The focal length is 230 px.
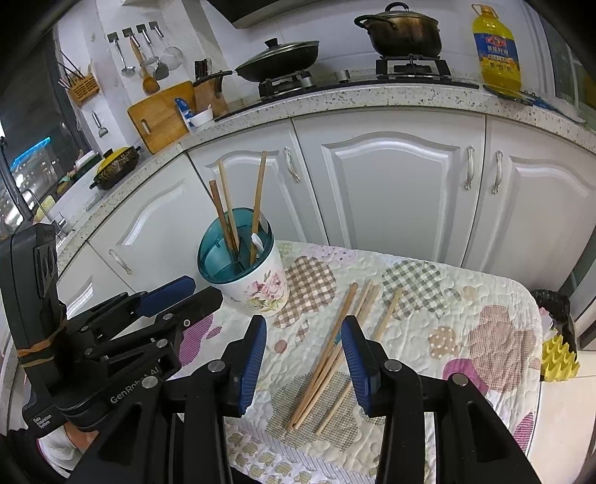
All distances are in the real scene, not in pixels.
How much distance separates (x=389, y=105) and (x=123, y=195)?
0.718 meters

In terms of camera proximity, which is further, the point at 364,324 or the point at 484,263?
the point at 484,263

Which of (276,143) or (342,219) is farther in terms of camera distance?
(342,219)

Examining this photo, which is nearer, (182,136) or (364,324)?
(364,324)

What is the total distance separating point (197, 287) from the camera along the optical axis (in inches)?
33.54

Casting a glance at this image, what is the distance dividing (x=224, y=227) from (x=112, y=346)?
27.0cm

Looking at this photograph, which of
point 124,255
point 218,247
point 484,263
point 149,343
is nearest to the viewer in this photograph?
point 149,343

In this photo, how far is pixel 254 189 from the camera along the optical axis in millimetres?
713

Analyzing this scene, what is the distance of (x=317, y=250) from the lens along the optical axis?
0.434 meters

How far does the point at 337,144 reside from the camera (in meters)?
0.480

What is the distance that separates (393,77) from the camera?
439 millimetres

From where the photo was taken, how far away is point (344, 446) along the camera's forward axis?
0.200m

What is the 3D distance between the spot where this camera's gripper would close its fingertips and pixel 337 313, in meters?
0.214

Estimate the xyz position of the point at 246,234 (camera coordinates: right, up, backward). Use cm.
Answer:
(-8.6, 4.7, -35.5)

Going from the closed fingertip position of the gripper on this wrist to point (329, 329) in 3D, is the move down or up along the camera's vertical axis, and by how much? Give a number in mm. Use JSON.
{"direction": "down", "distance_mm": 57}

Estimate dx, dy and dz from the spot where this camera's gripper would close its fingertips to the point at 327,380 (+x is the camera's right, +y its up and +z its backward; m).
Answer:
(0.033, -0.111, -0.136)

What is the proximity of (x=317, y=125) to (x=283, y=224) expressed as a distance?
0.393 metres

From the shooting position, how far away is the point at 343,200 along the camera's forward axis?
1.979ft

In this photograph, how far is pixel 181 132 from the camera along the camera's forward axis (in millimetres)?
861

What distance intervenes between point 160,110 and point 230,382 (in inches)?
46.35

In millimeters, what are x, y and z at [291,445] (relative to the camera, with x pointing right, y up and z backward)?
(-11, -221, -215)

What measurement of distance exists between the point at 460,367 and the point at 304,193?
57.4 centimetres

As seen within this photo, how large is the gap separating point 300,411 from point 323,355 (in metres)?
0.081

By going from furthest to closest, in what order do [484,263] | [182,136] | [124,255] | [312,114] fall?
[182,136], [124,255], [484,263], [312,114]

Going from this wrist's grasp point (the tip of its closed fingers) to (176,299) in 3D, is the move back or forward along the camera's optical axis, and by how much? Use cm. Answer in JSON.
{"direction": "forward", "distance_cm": 4.6}

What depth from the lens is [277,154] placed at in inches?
22.39

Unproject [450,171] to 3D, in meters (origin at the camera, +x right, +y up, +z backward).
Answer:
(0.332, 0.204, -0.397)
